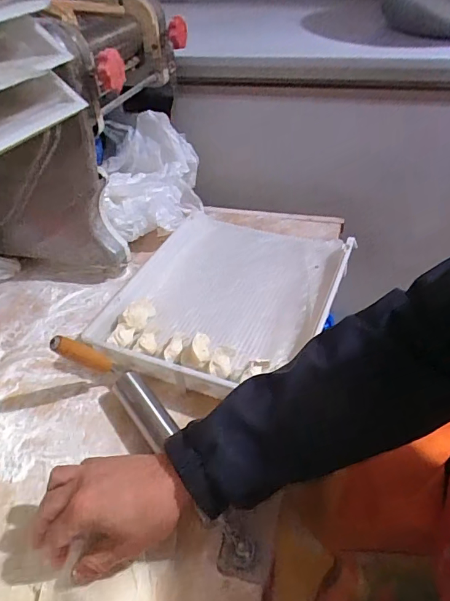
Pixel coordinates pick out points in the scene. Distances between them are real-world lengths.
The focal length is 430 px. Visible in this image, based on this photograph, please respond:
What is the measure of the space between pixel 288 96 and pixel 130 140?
31.3cm

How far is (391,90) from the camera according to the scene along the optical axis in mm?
748

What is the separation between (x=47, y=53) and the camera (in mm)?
479

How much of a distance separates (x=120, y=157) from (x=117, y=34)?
19.7cm

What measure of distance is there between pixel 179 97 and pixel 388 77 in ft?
1.226

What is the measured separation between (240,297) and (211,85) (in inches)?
17.81

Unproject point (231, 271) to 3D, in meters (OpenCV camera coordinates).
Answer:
(0.011, -0.049, 0.728)

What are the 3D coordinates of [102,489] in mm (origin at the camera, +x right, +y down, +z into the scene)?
(-100, 155, 357)

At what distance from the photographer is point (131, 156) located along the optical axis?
79.3 centimetres

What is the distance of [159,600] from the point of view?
0.375 m

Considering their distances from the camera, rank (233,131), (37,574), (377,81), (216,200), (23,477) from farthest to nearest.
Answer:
(216,200)
(233,131)
(377,81)
(23,477)
(37,574)

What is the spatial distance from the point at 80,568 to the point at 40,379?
11.11 inches

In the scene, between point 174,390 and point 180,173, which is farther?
point 180,173

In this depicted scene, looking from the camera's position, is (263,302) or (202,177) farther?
(202,177)

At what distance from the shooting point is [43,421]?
0.533 metres

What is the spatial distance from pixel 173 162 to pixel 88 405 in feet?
1.506

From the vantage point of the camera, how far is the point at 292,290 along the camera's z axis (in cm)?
66.9

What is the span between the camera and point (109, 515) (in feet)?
1.137

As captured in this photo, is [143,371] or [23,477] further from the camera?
[143,371]

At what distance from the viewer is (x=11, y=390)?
22.59 inches

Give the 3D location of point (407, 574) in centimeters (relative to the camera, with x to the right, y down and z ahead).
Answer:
(18.6, 27.8, 44.1)

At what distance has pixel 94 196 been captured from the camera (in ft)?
2.056

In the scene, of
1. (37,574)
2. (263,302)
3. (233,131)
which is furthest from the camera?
(233,131)
